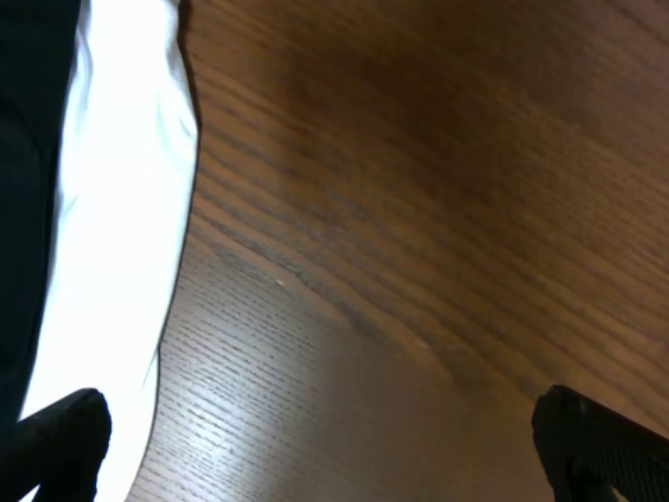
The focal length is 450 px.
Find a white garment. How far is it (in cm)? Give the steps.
Position in the image: (130, 124)
Edge pixels: (54, 239), (178, 257)
Size in the image = sqrt((178 - 54)**2 + (257 - 239)**2) = 125 px
Physical size ~ 5.8 cm
Distance from the camera = focal length * physical size / size in the image = 450 * 5.8 / 125 = 20.9 cm
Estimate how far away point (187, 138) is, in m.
0.214
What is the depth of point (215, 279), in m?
0.229
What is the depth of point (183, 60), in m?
0.215
